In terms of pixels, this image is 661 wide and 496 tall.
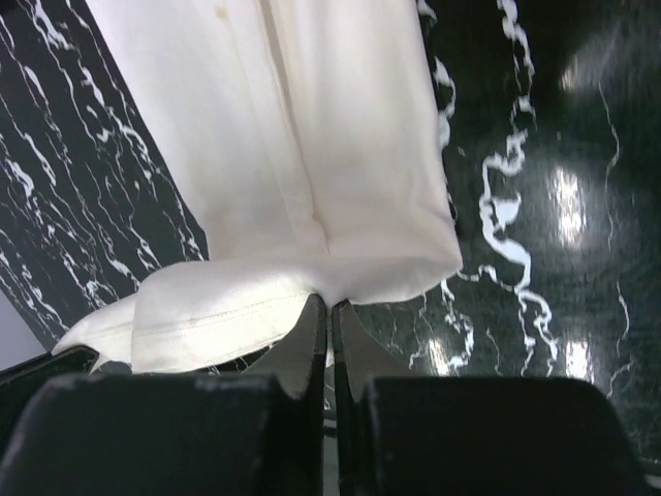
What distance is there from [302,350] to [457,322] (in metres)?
0.22

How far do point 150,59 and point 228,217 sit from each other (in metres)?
0.12

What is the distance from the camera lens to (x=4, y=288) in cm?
59.5

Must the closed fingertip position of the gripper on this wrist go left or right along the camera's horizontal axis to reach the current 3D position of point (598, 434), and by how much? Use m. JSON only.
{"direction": "right", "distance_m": 0.022}

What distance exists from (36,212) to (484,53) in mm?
485

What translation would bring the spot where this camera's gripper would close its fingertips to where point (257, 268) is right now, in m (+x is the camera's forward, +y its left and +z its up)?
(0.034, 0.033, 0.012)

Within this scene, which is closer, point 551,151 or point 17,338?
point 551,151

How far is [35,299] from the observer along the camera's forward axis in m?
0.57

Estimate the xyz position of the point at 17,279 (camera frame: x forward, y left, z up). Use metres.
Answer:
(0.562, 0.446, -0.038)

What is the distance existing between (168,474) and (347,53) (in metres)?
0.23

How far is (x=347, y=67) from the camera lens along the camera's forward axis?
0.744 ft

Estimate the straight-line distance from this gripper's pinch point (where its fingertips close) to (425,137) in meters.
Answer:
0.13

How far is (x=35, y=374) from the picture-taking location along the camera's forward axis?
22.4cm

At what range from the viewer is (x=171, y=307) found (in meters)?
0.19

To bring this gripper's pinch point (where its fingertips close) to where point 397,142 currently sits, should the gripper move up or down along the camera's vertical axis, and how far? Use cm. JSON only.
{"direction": "up", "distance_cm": 8.4}

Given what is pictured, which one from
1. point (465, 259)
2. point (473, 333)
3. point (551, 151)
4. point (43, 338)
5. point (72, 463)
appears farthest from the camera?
point (43, 338)

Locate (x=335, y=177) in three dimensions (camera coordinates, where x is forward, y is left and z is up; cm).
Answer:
(26.4, 0.0, 4.9)

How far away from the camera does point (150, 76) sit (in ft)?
0.93

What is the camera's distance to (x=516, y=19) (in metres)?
0.19

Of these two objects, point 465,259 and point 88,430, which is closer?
point 88,430

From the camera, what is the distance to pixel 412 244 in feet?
0.84

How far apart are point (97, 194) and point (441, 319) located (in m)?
0.34

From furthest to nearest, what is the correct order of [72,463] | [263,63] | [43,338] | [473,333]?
[43,338] → [473,333] → [263,63] → [72,463]

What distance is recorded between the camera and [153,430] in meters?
0.03

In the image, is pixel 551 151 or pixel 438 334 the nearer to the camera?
pixel 551 151

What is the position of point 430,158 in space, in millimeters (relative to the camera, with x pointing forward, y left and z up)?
(232, -55, 54)

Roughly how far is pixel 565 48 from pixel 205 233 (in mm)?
273
